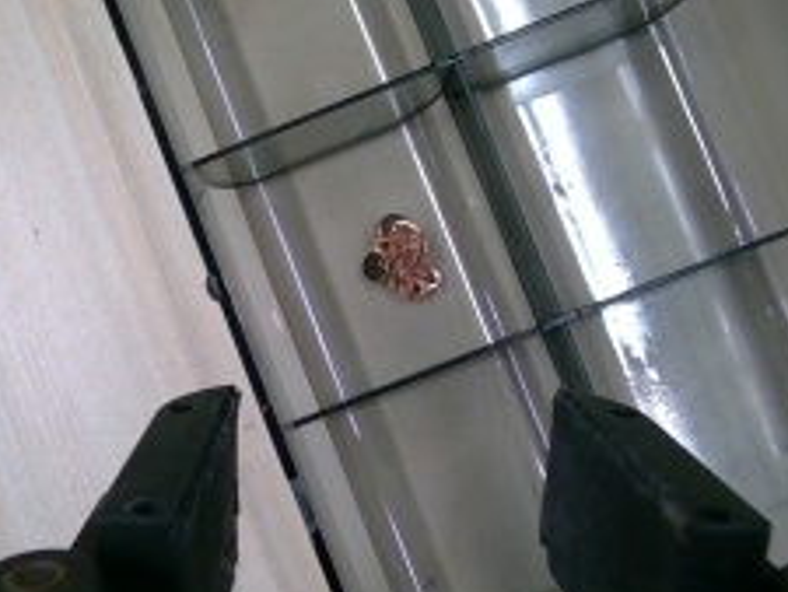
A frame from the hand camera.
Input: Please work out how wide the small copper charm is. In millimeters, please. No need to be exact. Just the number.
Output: 18
